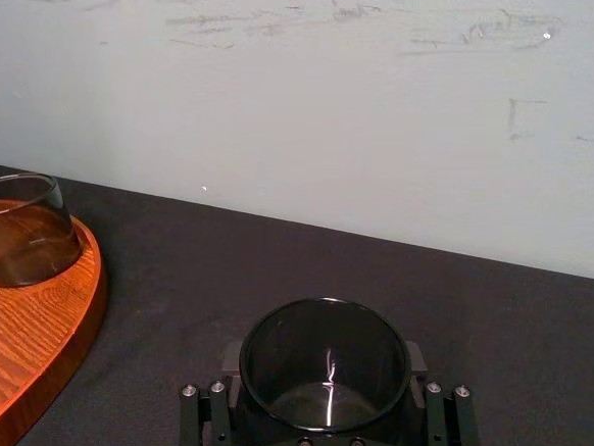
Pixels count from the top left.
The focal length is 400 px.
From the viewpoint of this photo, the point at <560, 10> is 0.22 m away.
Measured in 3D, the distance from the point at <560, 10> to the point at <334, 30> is 0.14 m.
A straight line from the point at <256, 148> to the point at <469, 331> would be 0.22 m long.
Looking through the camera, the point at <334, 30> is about 0.28 m away.
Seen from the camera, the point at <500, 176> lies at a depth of 0.28 m.
